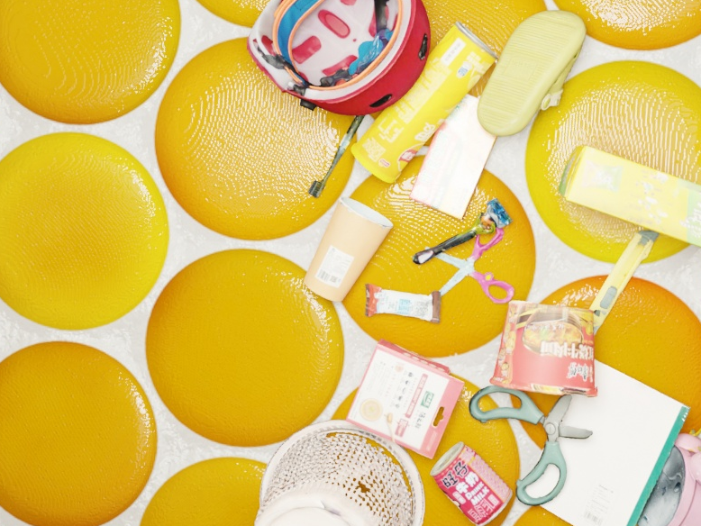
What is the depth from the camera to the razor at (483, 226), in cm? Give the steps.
Edge pixels: (416, 264), (501, 203)
True size across the view ~ 13.7 cm
Apparent size = sqrt((501 - 416)**2 + (264 - 203)**2) = 105 px
Focal length ~ 830 px
Depth = focal length * true size / apparent size = 830 * 13.7 / 105 = 108.3 cm
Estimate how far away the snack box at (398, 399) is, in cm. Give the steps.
Edge pixels: (361, 380), (449, 419)
True size across the view ~ 12.8 cm
Apparent size = sqrt((449 - 361)**2 + (419 - 380)**2) = 96 px
Depth = focal length * true size / apparent size = 830 * 12.8 / 96 = 110.7 cm
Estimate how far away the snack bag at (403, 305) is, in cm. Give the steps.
Edge pixels: (365, 299), (440, 307)
True size across the view ~ 10.0 cm
Apparent size = sqrt((440 - 365)**2 + (307 - 299)**2) = 75 px
Depth = focal length * true size / apparent size = 830 * 10.0 / 75 = 110.7 cm
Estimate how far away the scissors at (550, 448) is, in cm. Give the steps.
Edge pixels: (487, 386), (551, 500)
True size across the view ~ 17.2 cm
Apparent size = sqrt((551 - 487)**2 + (500 - 386)**2) = 131 px
Depth = focal length * true size / apparent size = 830 * 17.2 / 131 = 109.0 cm
